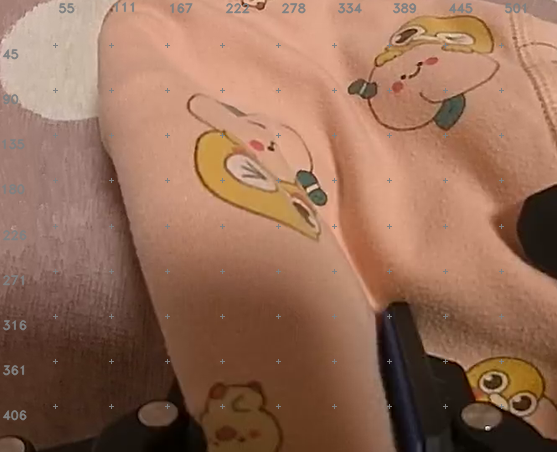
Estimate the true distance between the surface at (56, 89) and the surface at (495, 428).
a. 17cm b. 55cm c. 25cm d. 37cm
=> a.
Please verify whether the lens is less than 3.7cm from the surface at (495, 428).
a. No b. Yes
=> a.
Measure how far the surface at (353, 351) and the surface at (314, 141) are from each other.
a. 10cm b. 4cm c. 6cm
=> c.
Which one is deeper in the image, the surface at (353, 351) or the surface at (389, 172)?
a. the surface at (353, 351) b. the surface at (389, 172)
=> b.
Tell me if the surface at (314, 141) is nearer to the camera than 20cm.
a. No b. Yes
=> b.
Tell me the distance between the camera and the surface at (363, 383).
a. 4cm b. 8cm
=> b.
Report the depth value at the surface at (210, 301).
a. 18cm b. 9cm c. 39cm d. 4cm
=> b.
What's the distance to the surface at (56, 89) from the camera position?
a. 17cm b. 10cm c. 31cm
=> a.
